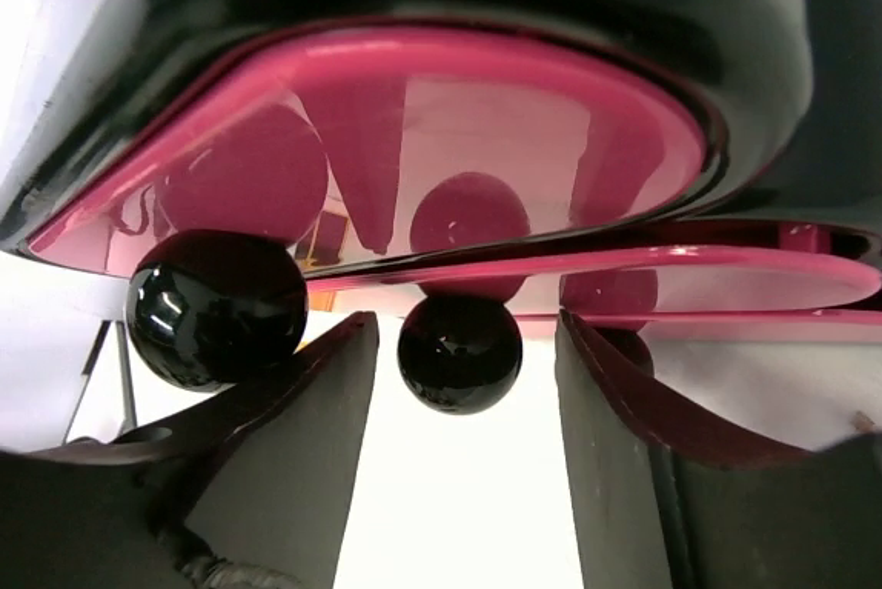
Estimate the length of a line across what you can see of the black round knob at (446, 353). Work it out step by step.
Actual span ≈ 2.9 cm
Endpoints: (398, 353), (521, 353)
Span in the image = 521 − 398 = 123 px
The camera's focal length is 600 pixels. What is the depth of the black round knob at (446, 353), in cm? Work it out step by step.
Depth = focal length × actual span ÷ span in the image = 600 × 2.9 ÷ 123 = 14.1 cm
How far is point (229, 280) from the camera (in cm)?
9.9
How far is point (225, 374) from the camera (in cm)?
10.2
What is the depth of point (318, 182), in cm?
7.5
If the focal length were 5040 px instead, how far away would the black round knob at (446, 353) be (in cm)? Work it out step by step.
Depth = focal length × actual span ÷ span in the image = 5040 × 2.9 ÷ 123 = 118.8 cm
